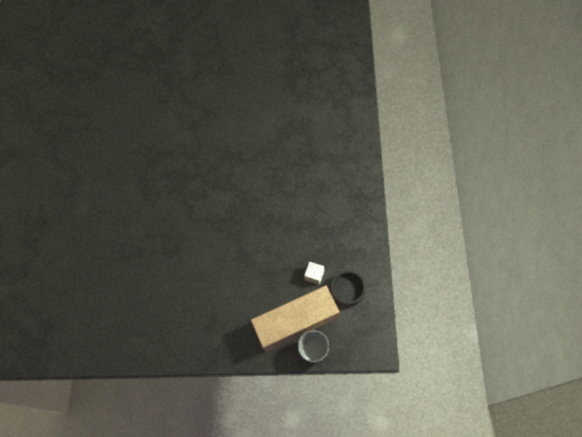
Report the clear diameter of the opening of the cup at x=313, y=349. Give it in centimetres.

About 5.4 centimeters

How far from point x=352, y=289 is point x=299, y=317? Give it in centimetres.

About 12.5 centimeters

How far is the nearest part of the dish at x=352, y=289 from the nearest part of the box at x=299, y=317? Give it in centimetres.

About 0.7 centimeters

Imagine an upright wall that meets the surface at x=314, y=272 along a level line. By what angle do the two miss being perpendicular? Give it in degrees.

About 1°

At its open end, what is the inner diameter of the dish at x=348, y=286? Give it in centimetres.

About 5.8 centimeters

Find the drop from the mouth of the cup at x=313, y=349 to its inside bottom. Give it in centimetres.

About 4.0 centimeters

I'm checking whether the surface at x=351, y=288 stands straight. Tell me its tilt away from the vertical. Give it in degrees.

About 90°

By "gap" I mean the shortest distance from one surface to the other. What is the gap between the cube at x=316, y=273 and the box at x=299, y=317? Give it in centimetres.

About 1.9 centimeters

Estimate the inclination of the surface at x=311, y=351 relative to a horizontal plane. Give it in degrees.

About 1°

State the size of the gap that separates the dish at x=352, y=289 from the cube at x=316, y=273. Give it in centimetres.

About 2.4 centimeters

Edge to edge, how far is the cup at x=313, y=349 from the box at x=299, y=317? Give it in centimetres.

About 0.8 centimeters

